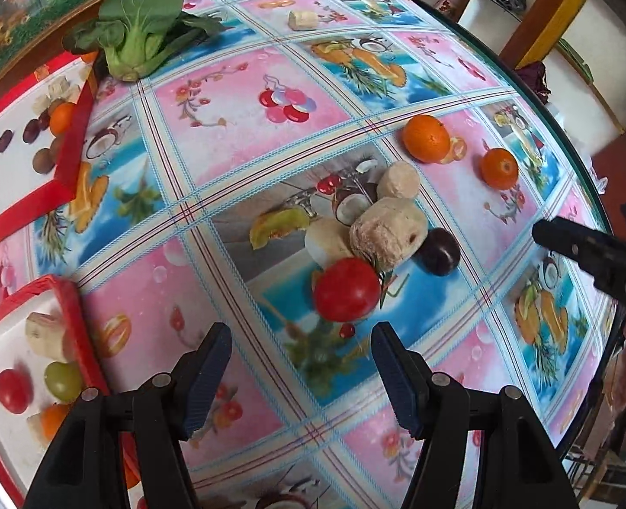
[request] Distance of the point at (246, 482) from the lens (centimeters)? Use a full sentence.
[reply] Measured from the camera, the point at (246, 482) is 11.0 cm away.
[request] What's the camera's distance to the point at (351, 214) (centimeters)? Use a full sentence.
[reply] In this image, the depth of the point at (351, 214) is roughly 16.2 cm.
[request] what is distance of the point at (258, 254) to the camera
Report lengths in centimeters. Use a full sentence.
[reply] The estimated depth of the point at (258, 254) from the camera is 14.8 cm.
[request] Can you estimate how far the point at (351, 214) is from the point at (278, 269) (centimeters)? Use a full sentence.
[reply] Measured in 3D, the distance from the point at (278, 269) to the point at (351, 214) is 5.6 cm.
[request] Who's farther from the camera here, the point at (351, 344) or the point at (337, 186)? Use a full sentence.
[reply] Between the point at (351, 344) and the point at (337, 186), the object deeper in the scene is the point at (337, 186).
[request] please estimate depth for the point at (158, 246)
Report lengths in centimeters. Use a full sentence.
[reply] The range from the camera to the point at (158, 246) is 14.0 cm.
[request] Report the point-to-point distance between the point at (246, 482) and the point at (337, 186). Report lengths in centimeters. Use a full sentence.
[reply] The point at (246, 482) and the point at (337, 186) are 19.3 cm apart.
